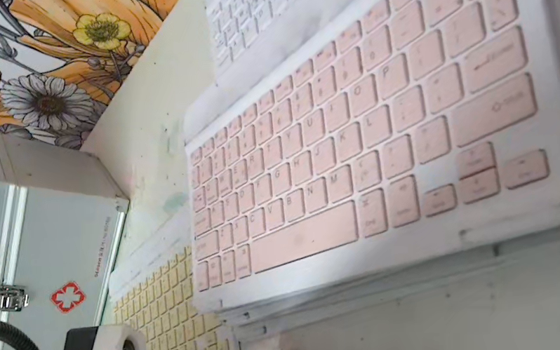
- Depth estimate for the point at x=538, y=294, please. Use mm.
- about 192 mm
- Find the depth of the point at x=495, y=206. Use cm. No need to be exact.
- about 17 cm
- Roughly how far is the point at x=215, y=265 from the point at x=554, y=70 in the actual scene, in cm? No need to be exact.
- about 22 cm
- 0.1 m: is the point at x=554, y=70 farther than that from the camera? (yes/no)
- yes
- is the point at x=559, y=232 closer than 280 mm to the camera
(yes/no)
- yes
